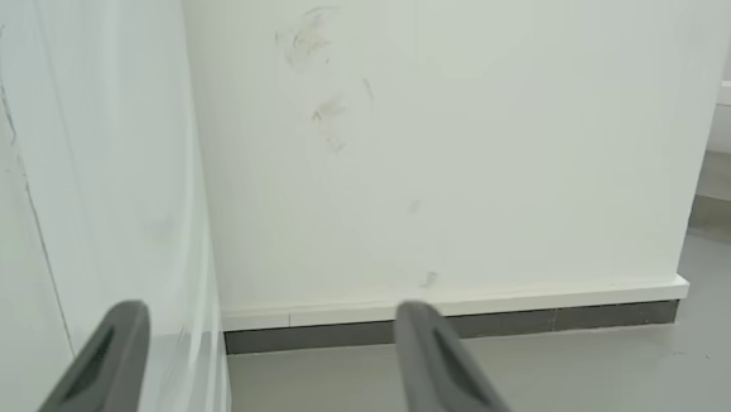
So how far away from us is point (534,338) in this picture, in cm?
100.0 cm.
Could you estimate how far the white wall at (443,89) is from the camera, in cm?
84.8 cm.
